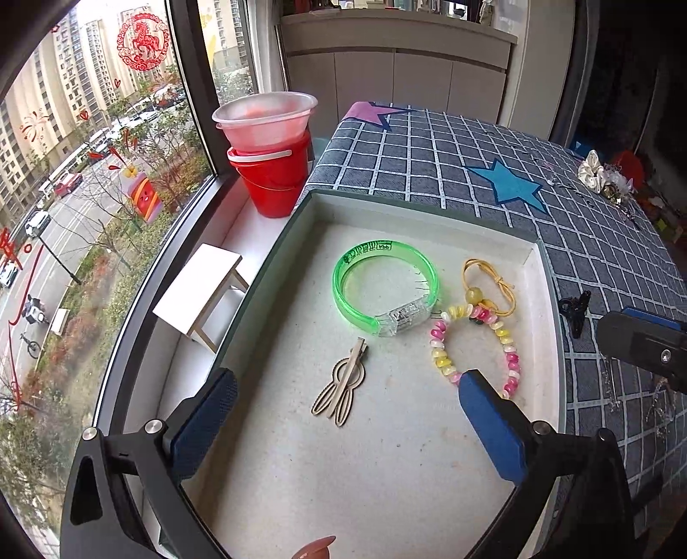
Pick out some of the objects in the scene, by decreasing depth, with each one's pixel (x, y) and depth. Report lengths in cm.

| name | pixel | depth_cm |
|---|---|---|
| red bucket | [275, 182] | 92.5 |
| pink plastic basin | [272, 121] | 70.3 |
| small white stool | [203, 281] | 68.1 |
| yellow hair tie | [474, 296] | 17.6 |
| green plastic bracelet | [394, 321] | 16.6 |
| white tray | [408, 474] | 12.5 |

